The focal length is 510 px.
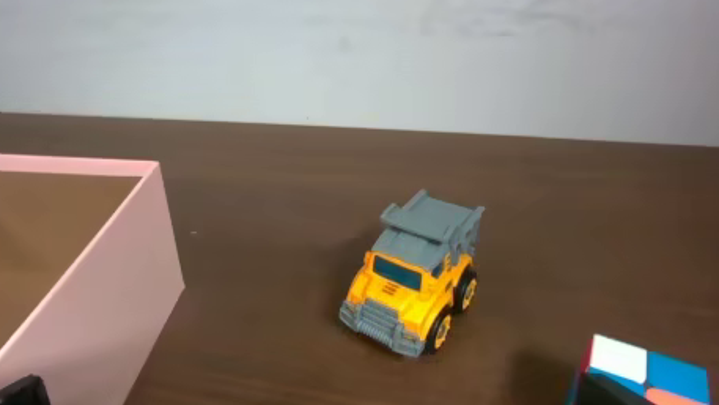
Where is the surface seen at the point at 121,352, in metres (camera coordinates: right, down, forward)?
(-0.133, 0.084, 0.269)

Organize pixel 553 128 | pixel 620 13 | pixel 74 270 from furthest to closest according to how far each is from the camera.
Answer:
pixel 553 128 → pixel 620 13 → pixel 74 270

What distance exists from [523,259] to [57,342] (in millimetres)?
331

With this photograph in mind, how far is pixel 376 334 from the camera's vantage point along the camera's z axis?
309 millimetres

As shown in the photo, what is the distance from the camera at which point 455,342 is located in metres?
0.335

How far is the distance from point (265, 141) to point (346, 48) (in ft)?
0.457

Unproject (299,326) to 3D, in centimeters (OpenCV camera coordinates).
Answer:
(-4.1, 8.4, 33.9)

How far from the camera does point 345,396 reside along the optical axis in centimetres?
29.3

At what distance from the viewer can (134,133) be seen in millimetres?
597

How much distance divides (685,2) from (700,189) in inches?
7.19

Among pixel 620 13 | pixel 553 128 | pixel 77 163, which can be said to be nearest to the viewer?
pixel 77 163

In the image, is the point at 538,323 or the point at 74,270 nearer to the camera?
the point at 74,270

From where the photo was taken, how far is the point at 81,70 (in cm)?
60.9

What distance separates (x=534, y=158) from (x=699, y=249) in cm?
17.9

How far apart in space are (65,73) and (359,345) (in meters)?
0.534

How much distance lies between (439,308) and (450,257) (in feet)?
0.103

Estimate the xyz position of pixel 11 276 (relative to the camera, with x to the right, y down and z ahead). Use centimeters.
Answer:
(-26.7, 5.7, 36.0)

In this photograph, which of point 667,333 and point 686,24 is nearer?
point 667,333

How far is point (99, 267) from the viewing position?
0.788 feet

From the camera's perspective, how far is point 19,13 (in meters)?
0.576

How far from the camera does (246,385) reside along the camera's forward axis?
29.5 cm

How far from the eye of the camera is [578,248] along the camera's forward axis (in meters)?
0.430
